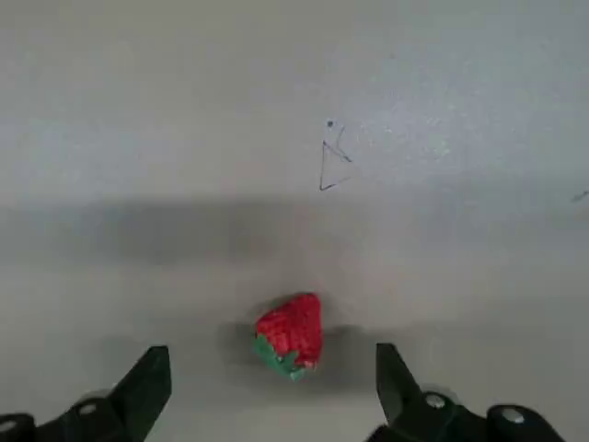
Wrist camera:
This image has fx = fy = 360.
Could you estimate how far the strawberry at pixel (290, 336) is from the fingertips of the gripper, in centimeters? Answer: 0.9 centimeters
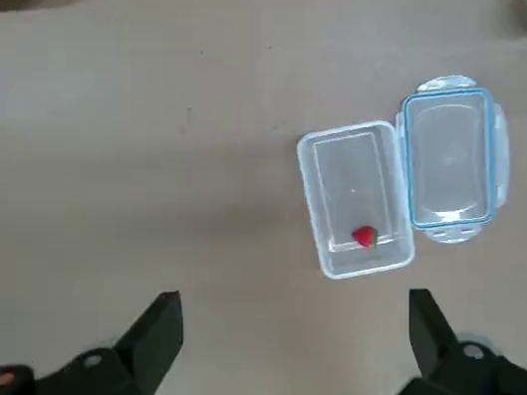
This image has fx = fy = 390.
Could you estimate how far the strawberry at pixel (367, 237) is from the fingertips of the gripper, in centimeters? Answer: 42.6 centimeters
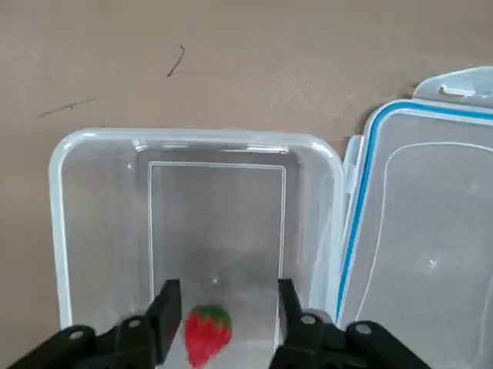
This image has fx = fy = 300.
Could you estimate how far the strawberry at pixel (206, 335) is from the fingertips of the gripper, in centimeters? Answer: 5.0 centimeters
